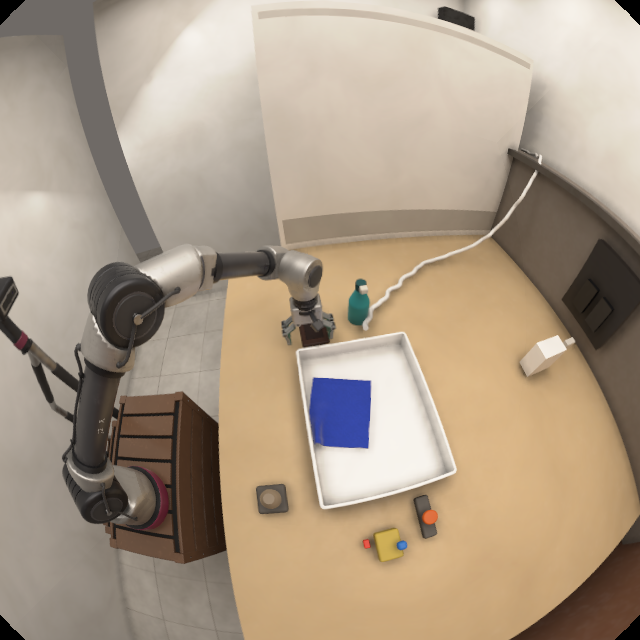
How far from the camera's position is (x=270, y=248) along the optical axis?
21.97 inches

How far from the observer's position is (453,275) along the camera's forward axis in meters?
0.977

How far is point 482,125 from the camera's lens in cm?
72.9

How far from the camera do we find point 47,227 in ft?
2.811

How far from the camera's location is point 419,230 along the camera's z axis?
1135mm

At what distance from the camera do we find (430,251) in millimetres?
1083

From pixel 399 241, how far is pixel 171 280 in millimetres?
1031

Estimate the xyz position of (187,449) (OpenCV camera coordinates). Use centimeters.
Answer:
(-38.1, 37.3, 62.5)

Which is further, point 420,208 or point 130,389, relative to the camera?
point 130,389

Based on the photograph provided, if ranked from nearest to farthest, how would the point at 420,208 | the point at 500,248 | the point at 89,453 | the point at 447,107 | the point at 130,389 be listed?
the point at 89,453
the point at 447,107
the point at 420,208
the point at 500,248
the point at 130,389

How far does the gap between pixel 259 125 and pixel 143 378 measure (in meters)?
1.942

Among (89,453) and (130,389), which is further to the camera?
(130,389)

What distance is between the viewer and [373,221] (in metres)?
1.069

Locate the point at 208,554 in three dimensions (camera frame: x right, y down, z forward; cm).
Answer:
(-32.3, 67.9, 49.3)

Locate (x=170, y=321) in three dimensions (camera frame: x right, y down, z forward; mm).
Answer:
(-1292, 13, 2016)

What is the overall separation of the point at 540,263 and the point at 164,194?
2.229 m

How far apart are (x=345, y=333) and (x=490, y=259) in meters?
0.842

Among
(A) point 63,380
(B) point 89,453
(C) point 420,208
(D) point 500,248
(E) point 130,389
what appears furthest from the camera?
(E) point 130,389

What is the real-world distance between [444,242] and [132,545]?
1649 mm

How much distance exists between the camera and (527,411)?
59.0cm

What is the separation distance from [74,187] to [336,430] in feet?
6.888

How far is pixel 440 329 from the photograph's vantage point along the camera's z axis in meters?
0.807

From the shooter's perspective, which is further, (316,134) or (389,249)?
(389,249)
